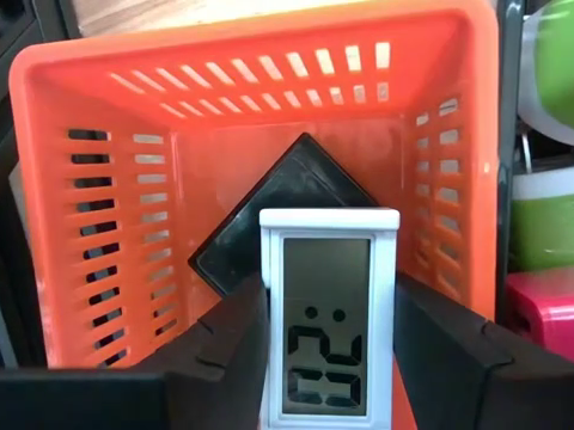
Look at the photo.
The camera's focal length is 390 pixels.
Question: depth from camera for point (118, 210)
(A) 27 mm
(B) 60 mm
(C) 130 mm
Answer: C

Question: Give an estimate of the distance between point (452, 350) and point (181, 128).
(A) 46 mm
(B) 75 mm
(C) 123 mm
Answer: C

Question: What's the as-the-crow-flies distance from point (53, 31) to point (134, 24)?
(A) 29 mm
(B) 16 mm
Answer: A

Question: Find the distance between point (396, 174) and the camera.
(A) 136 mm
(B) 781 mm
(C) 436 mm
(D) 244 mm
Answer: A

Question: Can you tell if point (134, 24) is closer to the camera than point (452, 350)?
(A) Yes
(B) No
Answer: B

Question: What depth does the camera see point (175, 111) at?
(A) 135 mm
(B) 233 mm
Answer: A

